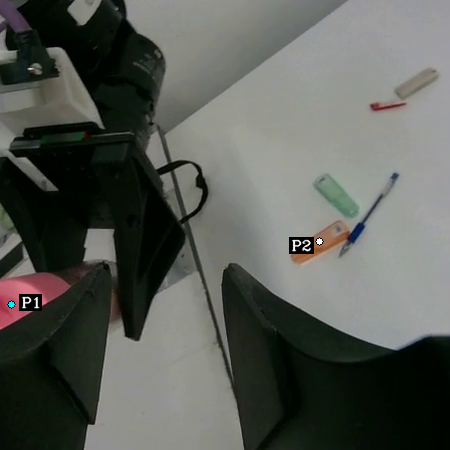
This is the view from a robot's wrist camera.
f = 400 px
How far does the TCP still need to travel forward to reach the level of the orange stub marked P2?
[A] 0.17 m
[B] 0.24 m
[B]
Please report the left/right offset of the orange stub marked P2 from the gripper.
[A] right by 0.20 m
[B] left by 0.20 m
[A]
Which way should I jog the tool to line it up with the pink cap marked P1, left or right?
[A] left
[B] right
[A]
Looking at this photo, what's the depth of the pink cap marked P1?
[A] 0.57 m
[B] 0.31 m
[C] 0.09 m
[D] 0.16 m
[D]
